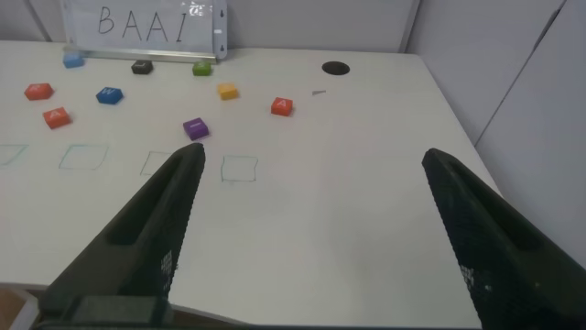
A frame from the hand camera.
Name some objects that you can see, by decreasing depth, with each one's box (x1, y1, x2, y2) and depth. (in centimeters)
- small whiteboard: [61, 0, 227, 61], 60.9 cm
- blue block: [63, 52, 84, 69], 59.7 cm
- green block: [192, 61, 212, 76], 58.3 cm
- black block: [132, 60, 153, 74], 58.1 cm
- yellow block: [217, 83, 239, 100], 52.9 cm
- red block: [25, 83, 53, 101], 51.9 cm
- blue block: [96, 87, 124, 104], 51.3 cm
- red block: [271, 97, 293, 116], 50.2 cm
- red block: [43, 107, 71, 129], 46.7 cm
- purple block: [183, 118, 209, 140], 45.7 cm

